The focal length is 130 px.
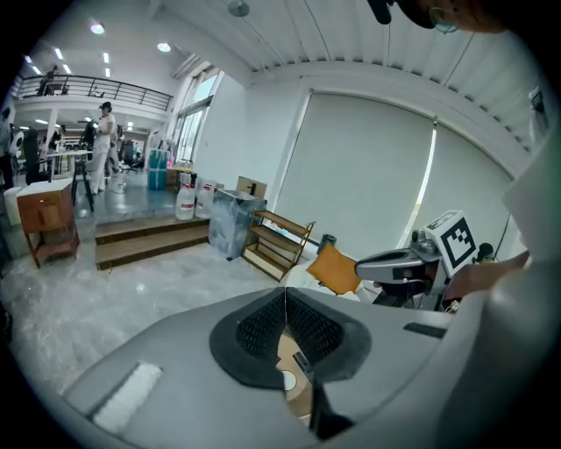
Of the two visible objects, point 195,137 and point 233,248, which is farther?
point 195,137

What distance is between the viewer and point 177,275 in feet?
3.55

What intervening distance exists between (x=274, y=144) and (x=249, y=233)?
4.213ft

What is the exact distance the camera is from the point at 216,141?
226.4cm

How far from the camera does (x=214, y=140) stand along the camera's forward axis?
2.29 meters

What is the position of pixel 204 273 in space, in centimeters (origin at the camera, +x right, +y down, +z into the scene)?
(-84.3, 54.4, 126.7)

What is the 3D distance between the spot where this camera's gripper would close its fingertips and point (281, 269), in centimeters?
150.1

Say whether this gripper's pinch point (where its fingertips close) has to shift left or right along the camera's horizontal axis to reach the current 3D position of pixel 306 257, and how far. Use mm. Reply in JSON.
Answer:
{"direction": "right", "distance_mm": 302}

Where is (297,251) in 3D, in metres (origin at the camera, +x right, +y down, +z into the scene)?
(0.169, 0.310, 1.432)

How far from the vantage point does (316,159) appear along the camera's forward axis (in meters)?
1.64

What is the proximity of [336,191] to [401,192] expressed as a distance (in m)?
0.80

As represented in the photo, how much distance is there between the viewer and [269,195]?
1828 mm

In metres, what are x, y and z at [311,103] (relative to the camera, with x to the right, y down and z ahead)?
(0.429, -1.765, 1.517)

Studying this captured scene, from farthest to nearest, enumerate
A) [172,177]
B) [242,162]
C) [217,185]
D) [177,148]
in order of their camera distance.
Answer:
[177,148], [172,177], [217,185], [242,162]

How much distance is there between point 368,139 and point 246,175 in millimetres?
1776

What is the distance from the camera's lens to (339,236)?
1642mm

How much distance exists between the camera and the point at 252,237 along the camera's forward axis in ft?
5.93

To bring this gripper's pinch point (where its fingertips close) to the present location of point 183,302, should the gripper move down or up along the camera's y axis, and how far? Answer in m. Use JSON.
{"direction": "down", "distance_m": 0.623}

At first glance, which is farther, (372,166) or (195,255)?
(195,255)

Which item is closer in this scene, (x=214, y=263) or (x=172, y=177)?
(x=214, y=263)

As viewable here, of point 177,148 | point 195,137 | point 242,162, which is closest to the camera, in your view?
point 242,162

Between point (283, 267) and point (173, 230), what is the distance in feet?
5.33

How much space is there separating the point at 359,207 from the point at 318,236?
0.66 m

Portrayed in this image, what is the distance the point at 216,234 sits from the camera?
1.65m

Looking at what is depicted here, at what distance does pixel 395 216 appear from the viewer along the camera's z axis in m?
1.28

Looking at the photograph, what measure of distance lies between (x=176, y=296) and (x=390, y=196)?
242.0 cm

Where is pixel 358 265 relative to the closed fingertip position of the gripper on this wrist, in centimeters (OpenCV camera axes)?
(11.8, 1.7, 8.8)
